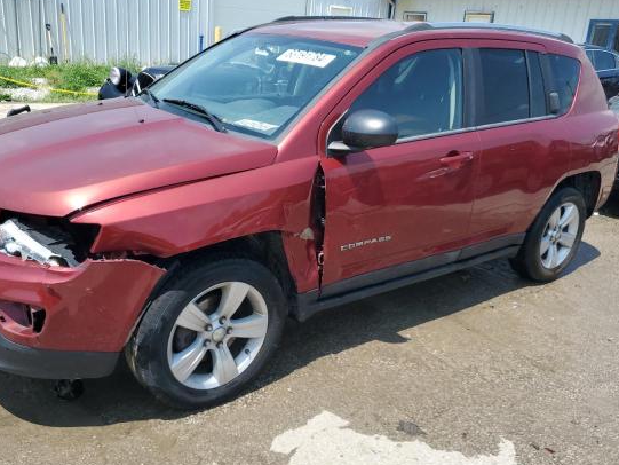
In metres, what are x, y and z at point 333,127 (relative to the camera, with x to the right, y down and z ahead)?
(0.12, -0.53, 3.12)

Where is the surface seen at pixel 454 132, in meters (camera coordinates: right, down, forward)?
(0.86, -0.60, 3.71)

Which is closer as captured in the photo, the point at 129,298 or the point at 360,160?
the point at 129,298

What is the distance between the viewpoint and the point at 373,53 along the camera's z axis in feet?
10.9

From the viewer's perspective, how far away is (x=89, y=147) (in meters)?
2.84

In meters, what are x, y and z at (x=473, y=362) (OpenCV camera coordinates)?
(0.97, 0.77, 3.73)

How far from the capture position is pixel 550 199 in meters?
4.61

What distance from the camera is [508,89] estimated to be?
4.07 metres

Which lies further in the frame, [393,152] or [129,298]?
[393,152]

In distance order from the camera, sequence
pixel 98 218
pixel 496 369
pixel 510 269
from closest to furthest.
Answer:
pixel 98 218 < pixel 496 369 < pixel 510 269

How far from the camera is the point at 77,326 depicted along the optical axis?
2.51 meters

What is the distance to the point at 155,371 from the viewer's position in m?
2.75

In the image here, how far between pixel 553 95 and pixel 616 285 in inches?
70.1

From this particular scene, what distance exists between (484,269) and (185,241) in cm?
328

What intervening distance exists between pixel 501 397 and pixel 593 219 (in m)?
4.37

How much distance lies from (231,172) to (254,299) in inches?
25.7

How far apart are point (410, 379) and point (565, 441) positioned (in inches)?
32.3

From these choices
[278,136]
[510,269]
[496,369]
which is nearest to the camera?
[278,136]

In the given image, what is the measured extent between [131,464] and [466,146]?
251cm

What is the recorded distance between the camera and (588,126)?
461 centimetres

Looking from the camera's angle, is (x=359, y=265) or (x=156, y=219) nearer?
(x=156, y=219)

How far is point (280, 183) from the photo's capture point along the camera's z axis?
292 centimetres

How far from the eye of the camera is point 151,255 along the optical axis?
2611 millimetres
